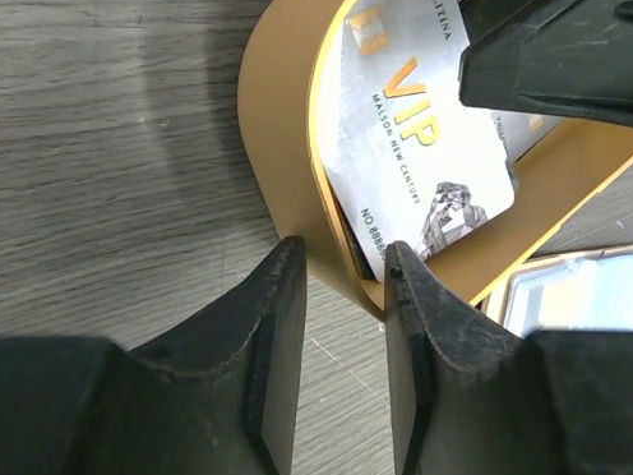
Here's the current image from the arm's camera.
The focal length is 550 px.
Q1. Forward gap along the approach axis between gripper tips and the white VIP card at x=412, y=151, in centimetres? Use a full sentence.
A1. The forward distance from the fingertips along the gripper's pointing direction to the white VIP card at x=412, y=151 is 2.8 centimetres.

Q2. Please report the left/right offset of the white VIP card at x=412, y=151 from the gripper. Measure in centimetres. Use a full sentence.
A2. With respect to the gripper tips, the lateral displacement of the white VIP card at x=412, y=151 is 2.1 centimetres right.

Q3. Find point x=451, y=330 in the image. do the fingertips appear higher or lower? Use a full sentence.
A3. The fingertips are higher in the image.

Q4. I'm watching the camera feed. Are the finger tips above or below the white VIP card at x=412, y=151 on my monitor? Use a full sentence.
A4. In the 2D image, the finger tips are below the white VIP card at x=412, y=151.

